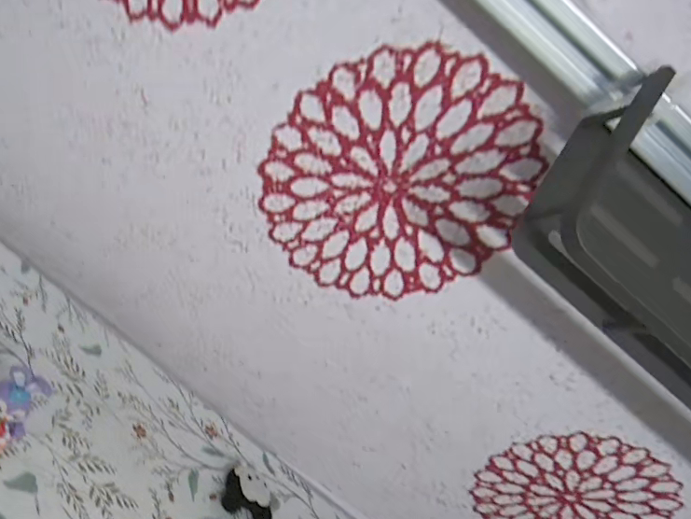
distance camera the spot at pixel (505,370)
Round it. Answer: 26 inches
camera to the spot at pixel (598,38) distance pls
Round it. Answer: 20 inches
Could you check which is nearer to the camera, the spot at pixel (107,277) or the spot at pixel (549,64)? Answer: The spot at pixel (549,64)
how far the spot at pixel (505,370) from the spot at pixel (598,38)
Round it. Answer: 11 inches
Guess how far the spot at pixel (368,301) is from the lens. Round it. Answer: 24 inches
